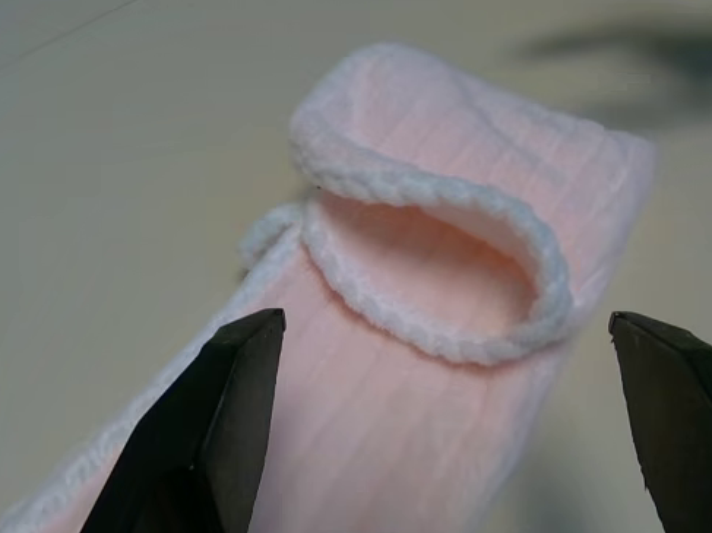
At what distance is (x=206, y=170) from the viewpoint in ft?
0.931

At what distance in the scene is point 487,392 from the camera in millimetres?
174

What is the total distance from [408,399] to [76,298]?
139 mm

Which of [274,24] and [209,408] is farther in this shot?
[274,24]

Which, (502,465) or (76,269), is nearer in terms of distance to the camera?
(502,465)

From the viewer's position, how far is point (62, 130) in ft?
1.068

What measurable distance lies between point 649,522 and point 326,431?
92mm

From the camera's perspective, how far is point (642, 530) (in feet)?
0.481

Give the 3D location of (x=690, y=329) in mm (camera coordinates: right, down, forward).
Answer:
(113, 21, 188)

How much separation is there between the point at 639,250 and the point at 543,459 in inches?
3.86

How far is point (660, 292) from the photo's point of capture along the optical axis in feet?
0.660

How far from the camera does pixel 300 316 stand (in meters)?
0.194

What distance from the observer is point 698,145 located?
0.259 m

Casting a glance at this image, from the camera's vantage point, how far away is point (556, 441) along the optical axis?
0.167m

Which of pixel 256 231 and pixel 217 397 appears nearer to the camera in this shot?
pixel 217 397

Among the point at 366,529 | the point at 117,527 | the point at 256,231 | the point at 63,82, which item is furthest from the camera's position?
the point at 63,82

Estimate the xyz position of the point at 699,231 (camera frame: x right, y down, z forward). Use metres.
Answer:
(0.135, -0.014, 0.220)

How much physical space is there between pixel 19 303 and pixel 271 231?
0.107 metres

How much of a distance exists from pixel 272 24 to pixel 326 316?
27.8 centimetres

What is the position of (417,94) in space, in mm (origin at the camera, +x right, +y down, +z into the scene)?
(23, -64, 217)

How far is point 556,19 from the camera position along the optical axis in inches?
14.36

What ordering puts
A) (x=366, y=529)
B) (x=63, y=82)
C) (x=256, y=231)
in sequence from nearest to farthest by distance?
(x=366, y=529)
(x=256, y=231)
(x=63, y=82)

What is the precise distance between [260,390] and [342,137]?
10.8 cm
